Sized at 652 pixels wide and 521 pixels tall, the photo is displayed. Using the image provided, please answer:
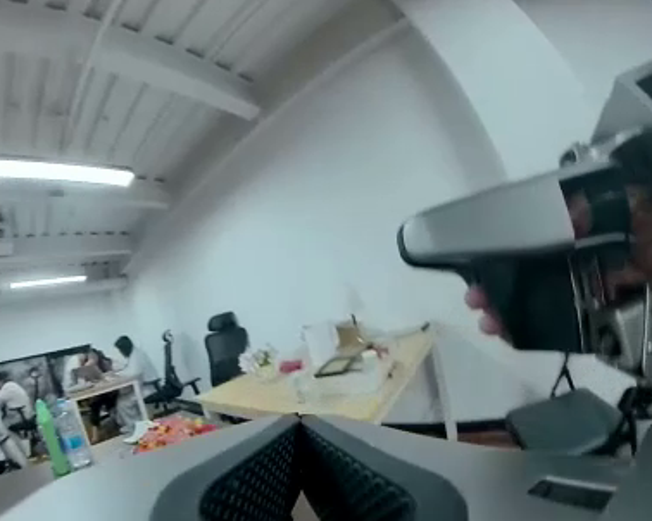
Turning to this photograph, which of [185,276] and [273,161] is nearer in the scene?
[273,161]

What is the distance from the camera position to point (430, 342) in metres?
1.27

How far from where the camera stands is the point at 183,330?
313.2 centimetres

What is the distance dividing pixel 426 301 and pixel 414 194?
0.68 metres

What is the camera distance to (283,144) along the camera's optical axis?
84.69 inches

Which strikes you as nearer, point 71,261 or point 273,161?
point 273,161

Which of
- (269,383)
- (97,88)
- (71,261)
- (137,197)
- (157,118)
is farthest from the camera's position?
(71,261)

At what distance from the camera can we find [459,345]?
150.0 centimetres

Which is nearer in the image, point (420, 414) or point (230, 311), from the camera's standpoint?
point (420, 414)

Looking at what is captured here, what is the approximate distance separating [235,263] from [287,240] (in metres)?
0.71

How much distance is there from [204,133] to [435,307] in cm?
275.4

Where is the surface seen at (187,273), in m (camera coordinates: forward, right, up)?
(3.014, -1.747, -0.144)

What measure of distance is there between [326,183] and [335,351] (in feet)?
4.05

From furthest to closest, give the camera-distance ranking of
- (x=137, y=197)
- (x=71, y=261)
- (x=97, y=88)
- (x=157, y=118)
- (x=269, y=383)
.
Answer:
(x=71, y=261), (x=137, y=197), (x=157, y=118), (x=97, y=88), (x=269, y=383)

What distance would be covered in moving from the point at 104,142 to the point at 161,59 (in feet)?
4.18

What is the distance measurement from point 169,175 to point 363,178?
8.478ft

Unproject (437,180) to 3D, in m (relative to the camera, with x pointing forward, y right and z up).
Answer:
(1.545, 0.687, 0.500)

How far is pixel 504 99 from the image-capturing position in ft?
3.58

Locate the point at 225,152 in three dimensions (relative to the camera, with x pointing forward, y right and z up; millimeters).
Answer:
(2412, -987, 1095)

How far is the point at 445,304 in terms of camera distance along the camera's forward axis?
1.54 m

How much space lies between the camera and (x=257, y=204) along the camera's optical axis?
2.32 m

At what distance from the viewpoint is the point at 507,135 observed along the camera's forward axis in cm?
110.3

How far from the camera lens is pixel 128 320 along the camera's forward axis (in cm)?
423.5
